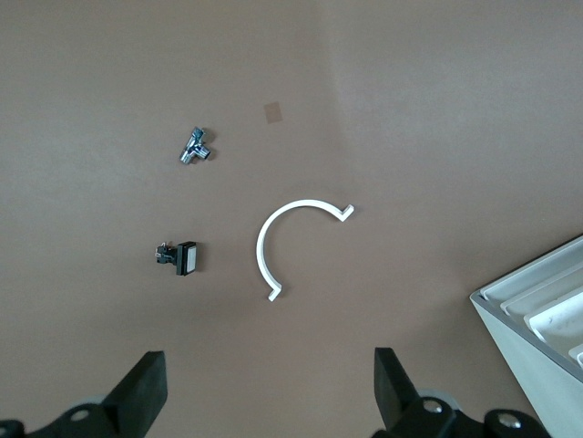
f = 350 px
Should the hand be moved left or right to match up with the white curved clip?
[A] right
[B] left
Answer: A
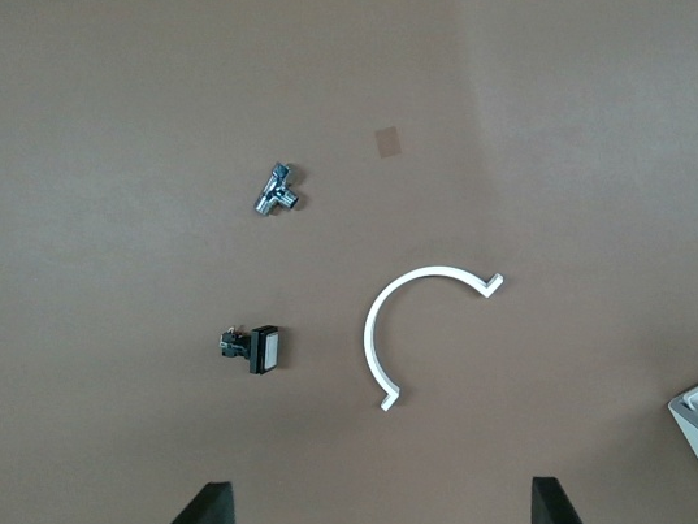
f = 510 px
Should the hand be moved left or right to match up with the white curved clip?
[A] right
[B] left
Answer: A
